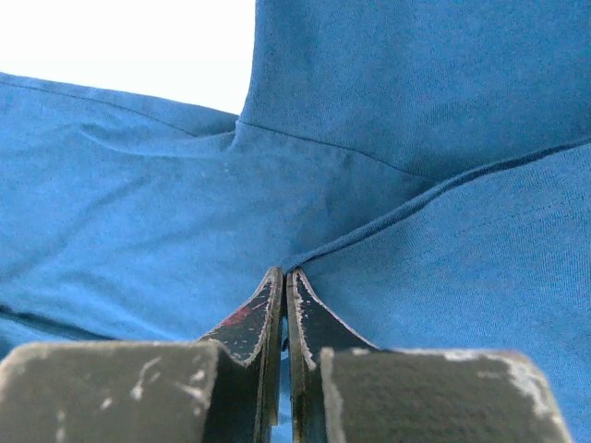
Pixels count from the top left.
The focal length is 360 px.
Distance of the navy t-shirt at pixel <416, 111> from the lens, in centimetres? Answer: around 14.6 centimetres
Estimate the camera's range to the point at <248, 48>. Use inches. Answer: around 6.3 inches
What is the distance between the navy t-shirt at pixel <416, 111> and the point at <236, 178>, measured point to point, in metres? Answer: around 0.089 metres
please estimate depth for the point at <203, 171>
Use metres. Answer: around 0.185 metres
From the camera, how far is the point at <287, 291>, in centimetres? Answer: around 11.6 centimetres
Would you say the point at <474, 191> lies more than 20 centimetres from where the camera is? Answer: no
